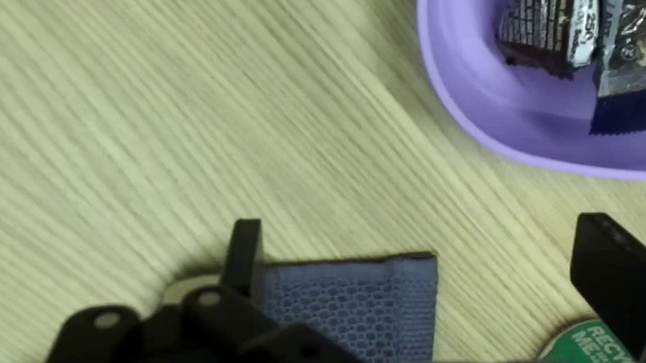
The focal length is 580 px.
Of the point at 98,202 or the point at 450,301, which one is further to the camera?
the point at 450,301

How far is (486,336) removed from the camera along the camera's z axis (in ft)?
0.909

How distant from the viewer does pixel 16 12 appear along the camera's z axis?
0.204m

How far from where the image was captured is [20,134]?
220 millimetres

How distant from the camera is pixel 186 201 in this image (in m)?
0.237

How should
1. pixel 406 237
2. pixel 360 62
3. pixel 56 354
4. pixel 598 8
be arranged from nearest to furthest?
pixel 56 354 < pixel 598 8 < pixel 360 62 < pixel 406 237

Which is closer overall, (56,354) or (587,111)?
(56,354)

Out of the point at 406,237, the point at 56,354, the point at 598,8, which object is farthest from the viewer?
the point at 406,237

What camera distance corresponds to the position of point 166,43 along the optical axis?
8.42 inches

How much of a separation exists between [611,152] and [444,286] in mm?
90

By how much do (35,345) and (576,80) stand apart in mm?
256

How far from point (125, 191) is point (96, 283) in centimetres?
4.5

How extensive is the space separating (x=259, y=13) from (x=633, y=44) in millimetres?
128

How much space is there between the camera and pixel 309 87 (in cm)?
22.5

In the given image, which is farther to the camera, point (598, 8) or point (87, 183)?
point (87, 183)

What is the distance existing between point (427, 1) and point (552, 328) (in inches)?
6.89

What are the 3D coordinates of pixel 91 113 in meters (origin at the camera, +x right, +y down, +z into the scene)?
(-0.089, -0.026, 0.220)

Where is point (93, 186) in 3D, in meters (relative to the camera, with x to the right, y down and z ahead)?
(-0.093, 0.002, 0.231)

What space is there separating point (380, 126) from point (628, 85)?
89mm

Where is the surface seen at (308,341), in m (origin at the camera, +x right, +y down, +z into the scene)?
(-0.002, 0.025, 0.092)

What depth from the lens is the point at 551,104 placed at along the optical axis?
0.772 ft

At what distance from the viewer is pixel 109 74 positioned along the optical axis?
0.216m

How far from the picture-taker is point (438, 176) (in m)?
0.245
